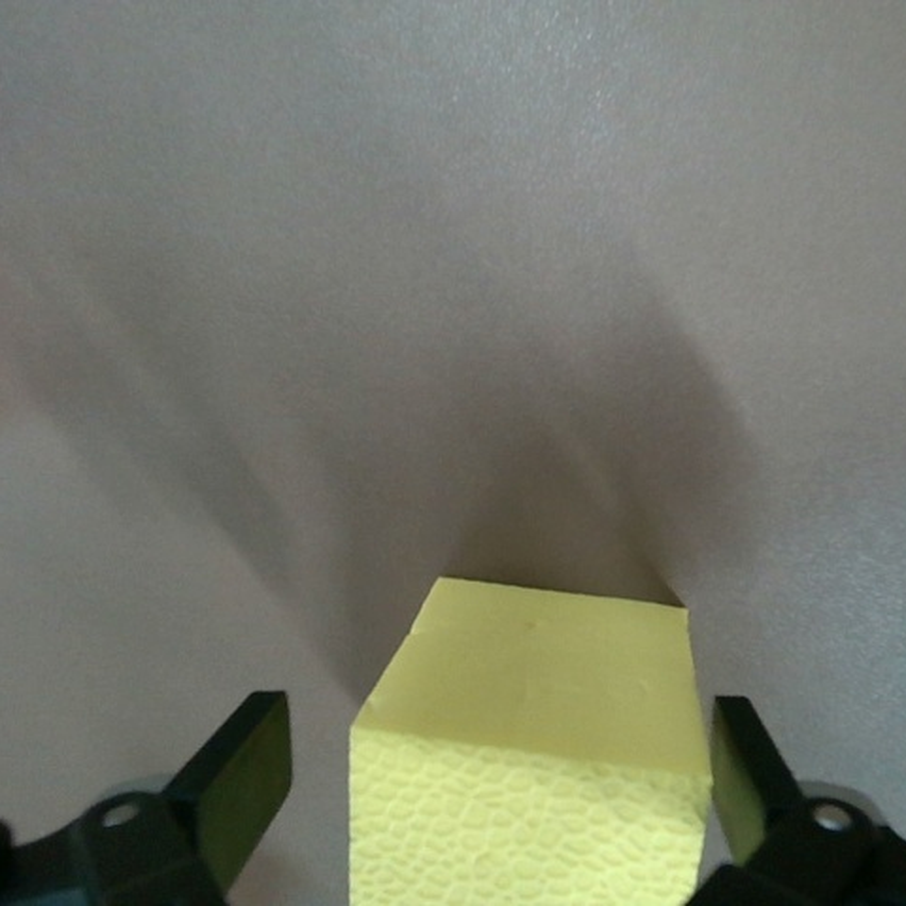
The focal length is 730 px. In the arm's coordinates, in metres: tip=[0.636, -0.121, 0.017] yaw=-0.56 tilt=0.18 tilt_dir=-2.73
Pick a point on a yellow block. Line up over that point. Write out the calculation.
Yellow block: pixel (535, 754)
Spot straight below the gripper: (499, 737)
Offset right in the image ~ 0.013 m
Offset up in the image ~ 0.025 m (measured parallel to the ground, though from here the point appears below the landing spot)
Image right, in the arm's axes = (cos(yaw), sin(yaw)) = (cos(-0.56), sin(-0.56)) = (0.847, -0.531)
Image up, in the arm's axes = (-sin(yaw), cos(yaw)) = (0.531, 0.847)
Move = offset right * image right + offset up * image up = 0.013 * (0.847, -0.531) + 0.025 * (0.531, 0.847) = (0.024, 0.014) m
New position = tip + move = (0.636, -0.121) + (0.024, 0.014) = (0.660, -0.107) m
Length of the move = sqrt(0.024**2 + 0.014**2) = 0.028 m
Lined up before the move (within 0.02 m)? 0.028 >= 0.02, so no
